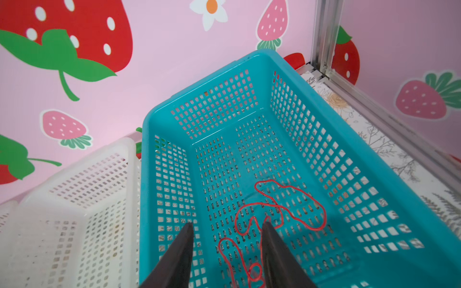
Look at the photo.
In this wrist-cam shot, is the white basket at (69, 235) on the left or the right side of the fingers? Left
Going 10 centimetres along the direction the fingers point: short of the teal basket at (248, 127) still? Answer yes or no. Yes
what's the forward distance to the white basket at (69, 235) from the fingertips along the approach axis Approximately 157 millimetres
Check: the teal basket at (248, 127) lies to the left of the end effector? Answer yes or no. No
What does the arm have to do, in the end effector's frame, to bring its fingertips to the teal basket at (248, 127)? Right: 48 millimetres, down: 44 millimetres, forward: 253 millimetres
